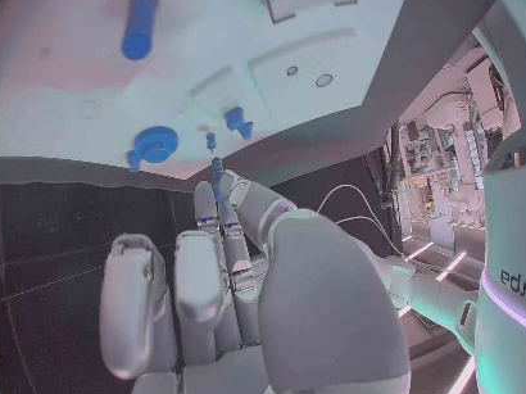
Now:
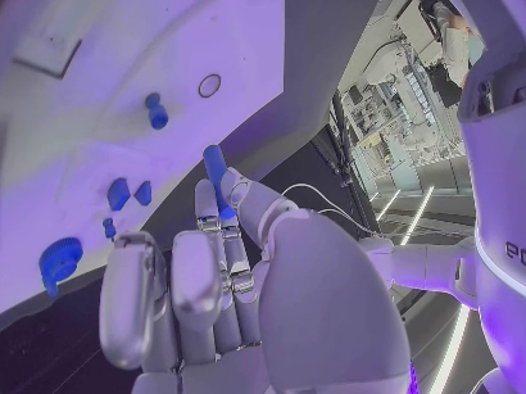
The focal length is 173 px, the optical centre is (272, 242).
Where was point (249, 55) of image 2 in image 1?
[352, 73]
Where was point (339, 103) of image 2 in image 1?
[396, 133]
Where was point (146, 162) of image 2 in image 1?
[261, 108]
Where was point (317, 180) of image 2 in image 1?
[363, 189]
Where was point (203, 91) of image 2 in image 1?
[319, 82]
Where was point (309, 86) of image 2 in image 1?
[380, 109]
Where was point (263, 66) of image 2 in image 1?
[357, 83]
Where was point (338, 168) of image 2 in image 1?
[382, 190]
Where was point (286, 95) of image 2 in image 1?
[361, 109]
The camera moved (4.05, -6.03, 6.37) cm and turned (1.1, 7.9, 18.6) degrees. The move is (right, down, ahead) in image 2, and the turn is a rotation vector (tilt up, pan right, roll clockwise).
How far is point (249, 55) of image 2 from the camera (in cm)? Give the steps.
Same point in image 1: (352, 73)
Lens distortion: too large to triangulate
Depth by eye ≈ 12.4 cm
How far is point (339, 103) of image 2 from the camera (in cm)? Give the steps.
Same point in image 1: (396, 133)
Lens distortion: too large to triangulate
Depth by eye ≈ 51.3 cm
